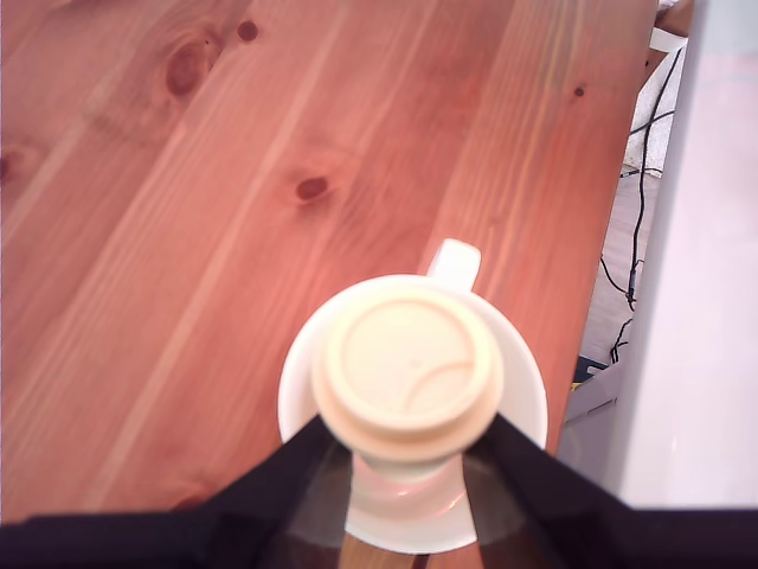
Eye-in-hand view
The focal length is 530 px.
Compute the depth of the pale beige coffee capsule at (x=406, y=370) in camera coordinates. Estimated at 3.8 in.
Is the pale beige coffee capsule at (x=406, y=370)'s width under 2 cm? no
